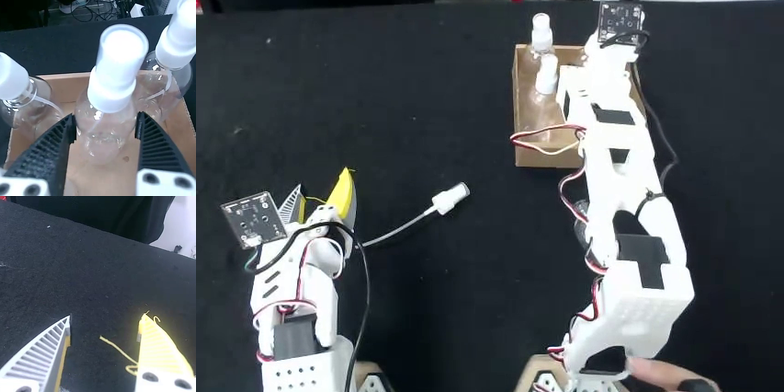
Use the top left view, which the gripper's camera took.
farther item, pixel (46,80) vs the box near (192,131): Pixel (46,80).
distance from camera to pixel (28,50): 26.7 centimeters.
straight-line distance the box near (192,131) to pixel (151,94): 4.6 centimeters.
